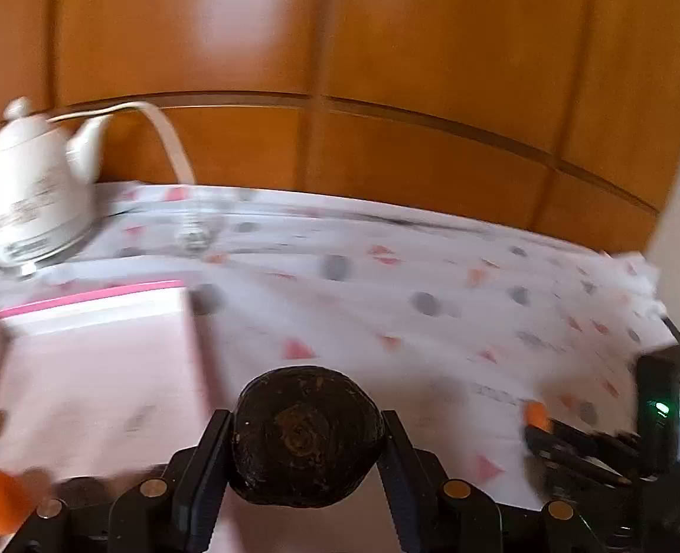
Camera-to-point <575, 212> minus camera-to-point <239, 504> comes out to 37.7 cm.
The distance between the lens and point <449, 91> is 42.6 cm.
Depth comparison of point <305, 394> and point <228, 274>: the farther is point <228, 274>.
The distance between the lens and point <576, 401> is 27.7 cm.
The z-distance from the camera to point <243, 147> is 44.5 cm.
